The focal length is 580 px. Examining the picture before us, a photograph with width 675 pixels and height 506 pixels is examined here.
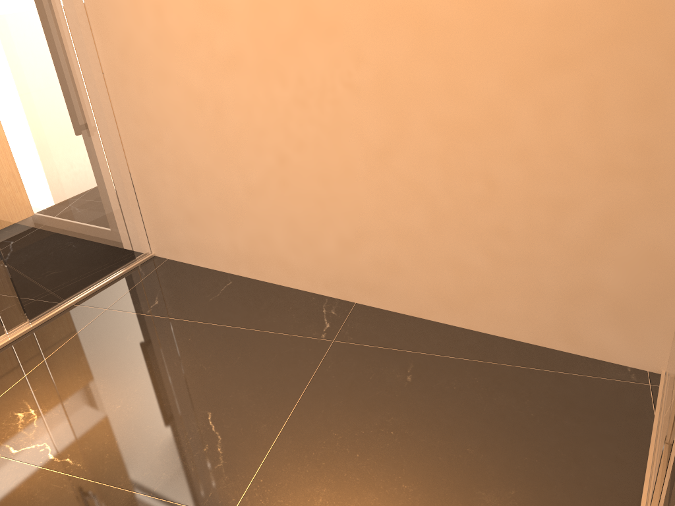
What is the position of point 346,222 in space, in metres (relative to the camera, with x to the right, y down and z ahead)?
(0.04, -0.15, 2.83)

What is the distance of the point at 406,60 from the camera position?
231 centimetres

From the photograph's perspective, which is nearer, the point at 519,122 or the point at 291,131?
the point at 519,122

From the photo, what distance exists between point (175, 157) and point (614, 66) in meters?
2.24

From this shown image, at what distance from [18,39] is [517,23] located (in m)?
2.29

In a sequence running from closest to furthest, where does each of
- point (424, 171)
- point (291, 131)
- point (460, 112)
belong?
point (460, 112) < point (424, 171) < point (291, 131)

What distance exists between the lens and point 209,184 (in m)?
3.20

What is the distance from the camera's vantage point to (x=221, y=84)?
9.31 ft

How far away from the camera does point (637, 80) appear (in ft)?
6.34

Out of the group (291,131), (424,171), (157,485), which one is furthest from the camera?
(291,131)

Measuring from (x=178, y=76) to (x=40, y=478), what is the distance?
1.93 metres

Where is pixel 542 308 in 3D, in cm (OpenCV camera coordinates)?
(87, 24, 249)

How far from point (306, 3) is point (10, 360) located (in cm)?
219

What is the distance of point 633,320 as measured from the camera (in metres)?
2.31

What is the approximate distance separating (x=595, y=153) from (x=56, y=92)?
258 cm

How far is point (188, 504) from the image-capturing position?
2.00 m

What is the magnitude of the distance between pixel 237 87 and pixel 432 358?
1558 mm

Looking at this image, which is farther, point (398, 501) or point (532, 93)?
point (532, 93)

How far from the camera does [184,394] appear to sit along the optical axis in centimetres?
251

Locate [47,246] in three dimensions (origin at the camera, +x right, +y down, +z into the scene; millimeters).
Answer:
(-1540, -33, 3101)

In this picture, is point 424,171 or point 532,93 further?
point 424,171

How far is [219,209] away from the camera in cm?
325

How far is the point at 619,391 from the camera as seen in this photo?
2288 millimetres
